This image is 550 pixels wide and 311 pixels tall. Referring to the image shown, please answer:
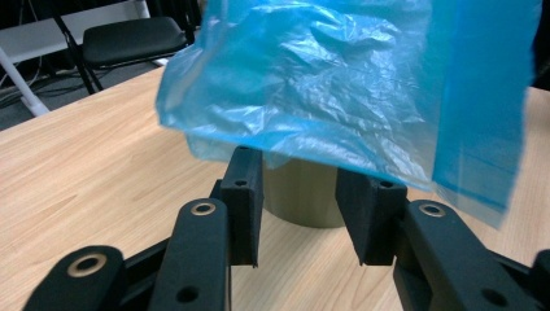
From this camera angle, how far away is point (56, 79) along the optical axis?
171.0cm

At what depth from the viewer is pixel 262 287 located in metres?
0.22

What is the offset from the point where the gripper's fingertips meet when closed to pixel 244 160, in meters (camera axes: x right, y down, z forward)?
(-0.019, -0.006, -0.024)

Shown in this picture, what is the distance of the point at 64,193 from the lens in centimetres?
29.6

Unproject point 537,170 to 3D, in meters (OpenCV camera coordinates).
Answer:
(0.293, 0.016, 0.311)

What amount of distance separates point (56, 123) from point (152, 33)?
0.88 meters

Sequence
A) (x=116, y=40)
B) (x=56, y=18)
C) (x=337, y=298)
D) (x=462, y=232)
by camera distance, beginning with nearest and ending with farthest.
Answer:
(x=462, y=232) < (x=337, y=298) < (x=56, y=18) < (x=116, y=40)

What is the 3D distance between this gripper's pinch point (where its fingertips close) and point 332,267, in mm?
152

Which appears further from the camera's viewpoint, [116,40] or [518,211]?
[116,40]

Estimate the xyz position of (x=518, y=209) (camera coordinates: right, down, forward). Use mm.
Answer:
(238, 52, 273)

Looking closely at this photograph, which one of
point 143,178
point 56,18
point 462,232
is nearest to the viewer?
point 462,232

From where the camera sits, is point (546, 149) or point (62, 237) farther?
point (546, 149)

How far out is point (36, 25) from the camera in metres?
1.38

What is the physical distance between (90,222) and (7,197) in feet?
0.35

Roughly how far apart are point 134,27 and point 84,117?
0.94 meters

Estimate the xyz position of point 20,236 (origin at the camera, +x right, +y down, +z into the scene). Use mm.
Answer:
(-236, 75, 259)

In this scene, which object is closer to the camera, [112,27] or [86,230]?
[86,230]

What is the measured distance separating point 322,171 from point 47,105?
1.85 meters

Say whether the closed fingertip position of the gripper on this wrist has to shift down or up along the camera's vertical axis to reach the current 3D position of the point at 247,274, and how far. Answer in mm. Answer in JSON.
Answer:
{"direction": "down", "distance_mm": 89}

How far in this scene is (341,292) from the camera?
21.9 centimetres

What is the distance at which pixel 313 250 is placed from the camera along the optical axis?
0.24 m

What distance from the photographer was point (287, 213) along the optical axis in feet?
0.85

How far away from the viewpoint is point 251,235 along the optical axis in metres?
0.08

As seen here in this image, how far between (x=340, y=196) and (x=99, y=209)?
268 mm

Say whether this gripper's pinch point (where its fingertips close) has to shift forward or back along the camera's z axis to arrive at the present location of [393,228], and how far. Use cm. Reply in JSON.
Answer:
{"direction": "back", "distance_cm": 3.8}

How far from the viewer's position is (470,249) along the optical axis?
0.06 metres

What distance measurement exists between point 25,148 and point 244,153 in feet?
1.30
